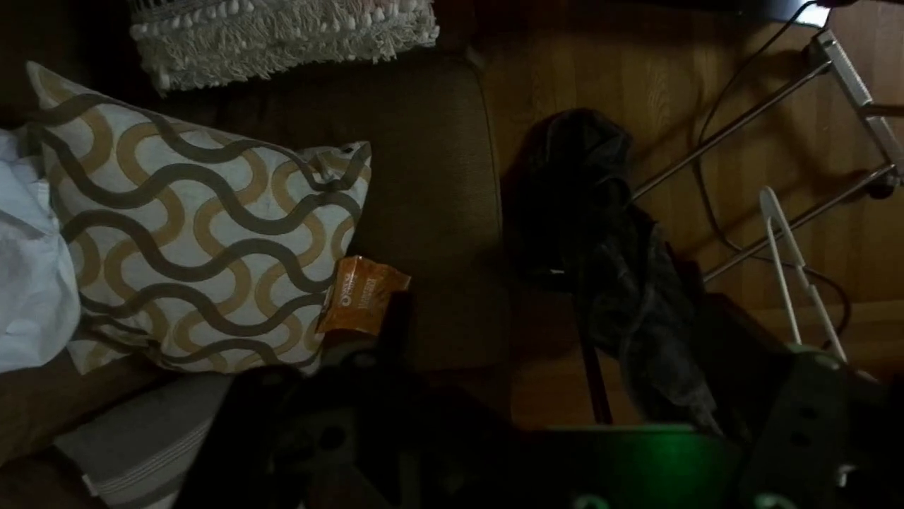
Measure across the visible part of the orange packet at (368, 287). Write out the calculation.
True size ≈ 12.3 cm
Endpoints: (355, 330), (377, 262)
Apparent size = sqrt((377 - 355)^2 + (330 - 262)^2) = 71 px
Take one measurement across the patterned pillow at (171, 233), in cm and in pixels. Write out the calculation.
True size ≈ 37.3 cm
Endpoints: (143, 352), (198, 125)
Apparent size = sqrt((198 - 143)^2 + (352 - 125)^2) = 234 px
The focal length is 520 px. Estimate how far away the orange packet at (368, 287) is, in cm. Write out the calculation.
Depth = focal length * true size / apparent size = 520 * 12.3 / 71 = 90.1 cm
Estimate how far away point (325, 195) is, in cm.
80.5
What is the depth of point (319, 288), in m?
0.834
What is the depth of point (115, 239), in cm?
71.2
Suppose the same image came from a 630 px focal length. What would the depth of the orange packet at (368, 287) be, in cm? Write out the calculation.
Depth = focal length * true size / apparent size = 630 * 12.3 / 71 = 109.1 cm
